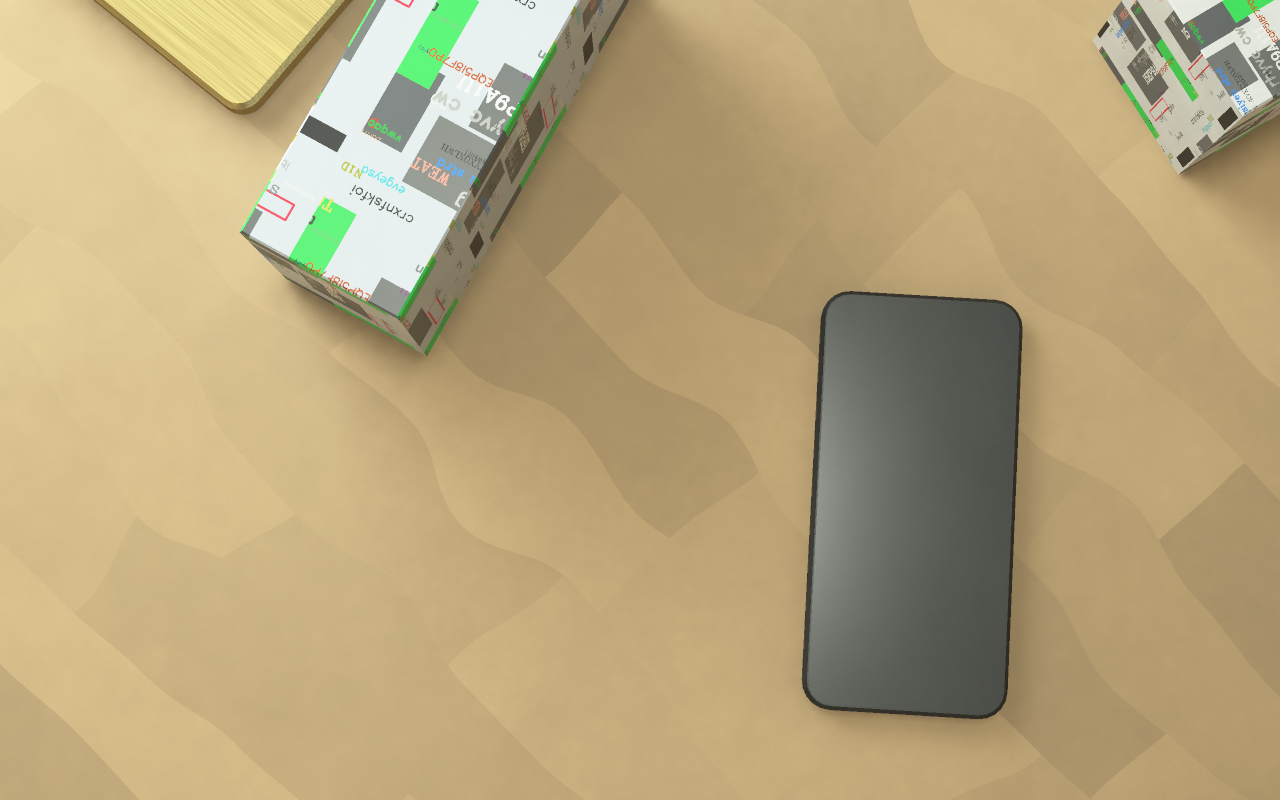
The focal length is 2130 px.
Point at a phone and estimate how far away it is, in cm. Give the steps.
Pixel: (913, 505)
Opposite edges: (903, 714), (924, 296)
Apparent size = √((924 - 903)² + (714 - 296)²) = 419 px
Actual size ≈ 15.9 cm
Depth = focal length · actual size / apparent size = 2130 · 15.9 / 419 = 80.8 cm
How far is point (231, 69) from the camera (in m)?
0.827
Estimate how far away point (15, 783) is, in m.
0.808
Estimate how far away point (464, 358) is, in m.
0.826
